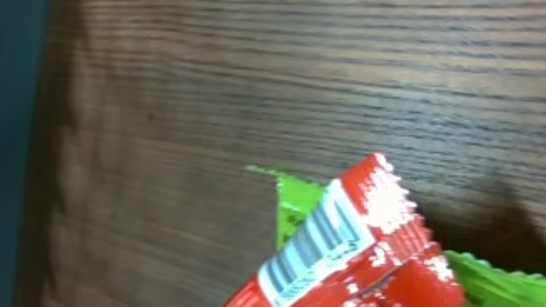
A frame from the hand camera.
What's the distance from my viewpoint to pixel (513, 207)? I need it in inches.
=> 5.1 in.
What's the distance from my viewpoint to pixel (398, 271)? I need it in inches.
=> 4.1 in.
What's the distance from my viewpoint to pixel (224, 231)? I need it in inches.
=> 7.2 in.
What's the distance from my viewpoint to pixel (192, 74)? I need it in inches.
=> 7.7 in.
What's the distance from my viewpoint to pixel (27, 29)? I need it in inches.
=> 9.7 in.
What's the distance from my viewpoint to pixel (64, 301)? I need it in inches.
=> 9.5 in.
